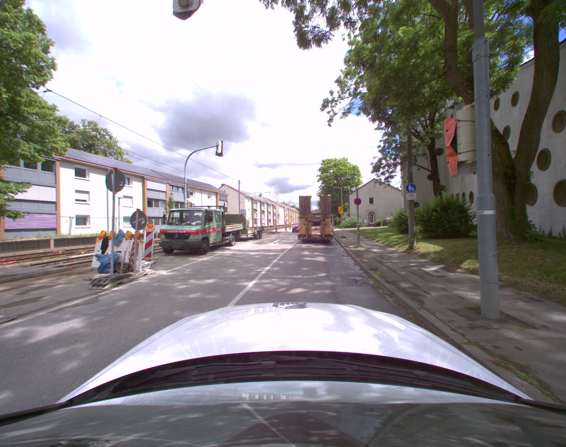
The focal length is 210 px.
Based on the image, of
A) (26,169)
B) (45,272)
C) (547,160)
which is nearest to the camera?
(45,272)

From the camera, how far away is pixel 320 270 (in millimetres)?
6838

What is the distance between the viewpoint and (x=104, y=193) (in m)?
24.9

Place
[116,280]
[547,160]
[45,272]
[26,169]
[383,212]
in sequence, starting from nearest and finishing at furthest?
[116,280] → [45,272] → [547,160] → [26,169] → [383,212]

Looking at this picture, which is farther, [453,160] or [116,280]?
[116,280]

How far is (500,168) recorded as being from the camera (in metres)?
6.40

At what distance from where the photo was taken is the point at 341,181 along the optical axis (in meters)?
51.1

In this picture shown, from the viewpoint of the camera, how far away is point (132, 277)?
6.04 meters

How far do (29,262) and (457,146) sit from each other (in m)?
16.3

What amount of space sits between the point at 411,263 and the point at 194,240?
8934 millimetres

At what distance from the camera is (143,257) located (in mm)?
7827

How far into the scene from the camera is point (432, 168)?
1935cm

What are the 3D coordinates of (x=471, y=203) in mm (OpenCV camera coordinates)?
(8643, -841, 9914)

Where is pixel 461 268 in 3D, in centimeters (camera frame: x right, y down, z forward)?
(471, 124, 571)

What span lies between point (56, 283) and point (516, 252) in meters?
12.0

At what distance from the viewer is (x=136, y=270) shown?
21.1 ft

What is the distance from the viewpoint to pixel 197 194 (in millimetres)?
39404

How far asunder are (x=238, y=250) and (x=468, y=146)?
1073cm

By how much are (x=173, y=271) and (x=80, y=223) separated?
24991mm

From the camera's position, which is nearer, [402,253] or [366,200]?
[402,253]

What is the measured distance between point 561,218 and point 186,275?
43.9 ft

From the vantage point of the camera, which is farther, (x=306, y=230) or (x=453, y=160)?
(x=306, y=230)

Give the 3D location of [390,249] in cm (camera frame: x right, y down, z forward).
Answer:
(500, 130, 1022)
